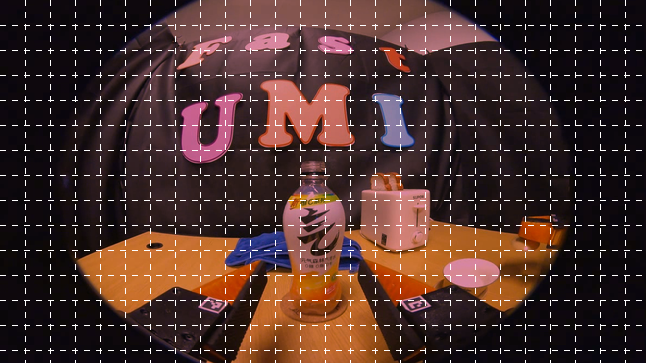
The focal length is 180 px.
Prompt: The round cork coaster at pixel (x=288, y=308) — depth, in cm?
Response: 17.3

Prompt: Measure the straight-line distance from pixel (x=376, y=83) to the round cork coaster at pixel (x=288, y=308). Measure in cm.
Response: 110.7

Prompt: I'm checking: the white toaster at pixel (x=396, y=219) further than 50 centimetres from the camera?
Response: no

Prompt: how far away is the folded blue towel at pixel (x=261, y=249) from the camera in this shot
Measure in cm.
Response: 33.6

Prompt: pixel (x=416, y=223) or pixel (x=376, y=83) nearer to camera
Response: pixel (x=416, y=223)

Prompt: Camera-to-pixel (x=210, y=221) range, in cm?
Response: 60.1

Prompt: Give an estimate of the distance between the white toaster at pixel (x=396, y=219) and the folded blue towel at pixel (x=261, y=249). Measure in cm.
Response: 33.7

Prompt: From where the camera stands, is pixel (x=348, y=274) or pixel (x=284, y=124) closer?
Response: pixel (x=348, y=274)

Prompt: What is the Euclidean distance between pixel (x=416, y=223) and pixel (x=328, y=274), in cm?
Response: 35.2

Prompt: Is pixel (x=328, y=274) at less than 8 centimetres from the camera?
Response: no

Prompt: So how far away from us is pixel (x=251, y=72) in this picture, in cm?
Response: 67.6

